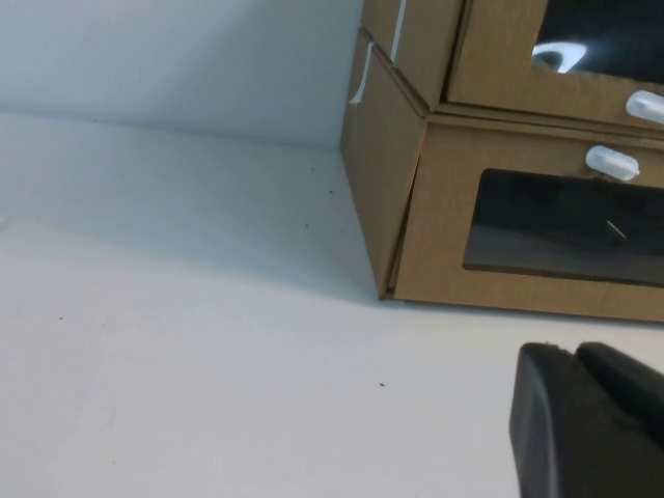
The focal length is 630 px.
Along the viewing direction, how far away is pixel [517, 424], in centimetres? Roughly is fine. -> 11 cm
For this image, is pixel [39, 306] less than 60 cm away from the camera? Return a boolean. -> true
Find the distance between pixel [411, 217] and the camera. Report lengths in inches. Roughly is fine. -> 17 in
